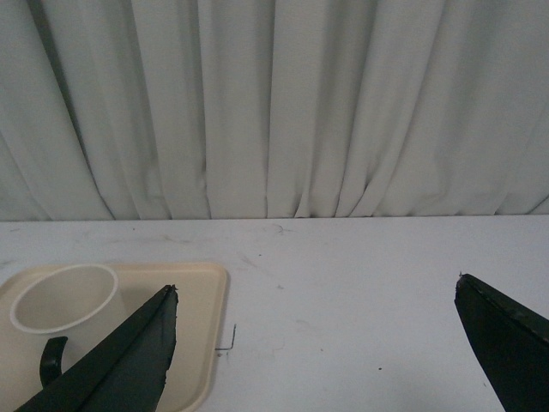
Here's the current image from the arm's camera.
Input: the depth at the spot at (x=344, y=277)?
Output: 508mm
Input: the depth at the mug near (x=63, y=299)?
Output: 369mm
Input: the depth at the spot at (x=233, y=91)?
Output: 488mm
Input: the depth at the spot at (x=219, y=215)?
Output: 639mm
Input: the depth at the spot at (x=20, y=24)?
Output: 438mm
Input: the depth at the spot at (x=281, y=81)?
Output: 474mm
